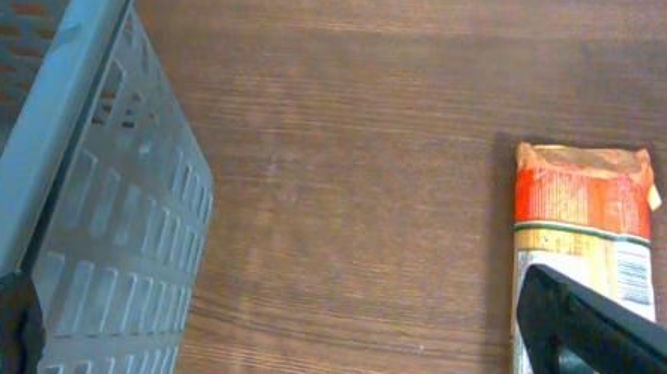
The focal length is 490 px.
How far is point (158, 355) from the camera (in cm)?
30.7
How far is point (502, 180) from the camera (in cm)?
38.1
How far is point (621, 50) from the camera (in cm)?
40.9
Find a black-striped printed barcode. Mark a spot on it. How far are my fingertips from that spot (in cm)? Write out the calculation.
Where the fingertips would meet: pixel (278, 295), depth: about 9.5 cm
Black-striped printed barcode: pixel (633, 271), depth: about 31.4 cm
Forward = object depth - fingertip depth = 31.4 - 9.5 = 21.9 cm
Right of the fingertips: about 22.9 cm
Down from the fingertips: about 6.2 cm
Total distance = sqrt(forward^2 + right^2 + down^2) = sqrt(21.9^2 + 22.9^2 + 6.2^2) = 32.3 cm
